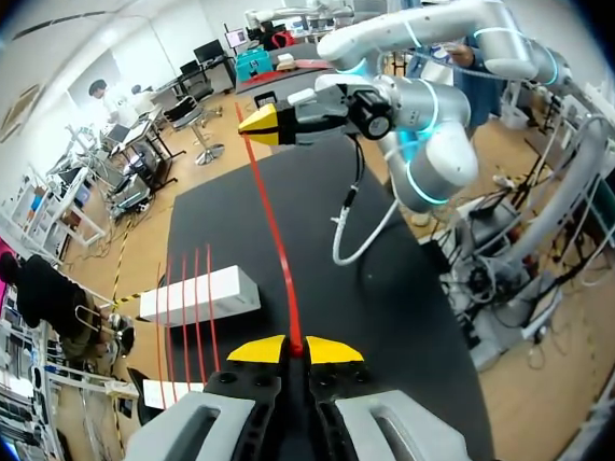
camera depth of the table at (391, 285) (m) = 0.46
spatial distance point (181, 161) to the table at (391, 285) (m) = 2.96
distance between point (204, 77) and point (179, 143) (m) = 1.31
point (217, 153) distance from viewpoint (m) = 2.39
